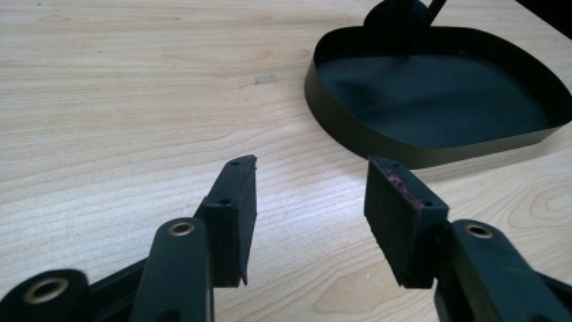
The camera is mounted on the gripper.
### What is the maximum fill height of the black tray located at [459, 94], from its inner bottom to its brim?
0.026 m.

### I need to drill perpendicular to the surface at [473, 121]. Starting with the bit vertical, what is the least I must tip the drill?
1°.

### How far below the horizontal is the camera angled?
52°.

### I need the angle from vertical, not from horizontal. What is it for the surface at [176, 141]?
90°.

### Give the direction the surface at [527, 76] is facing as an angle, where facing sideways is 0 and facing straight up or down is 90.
1°.

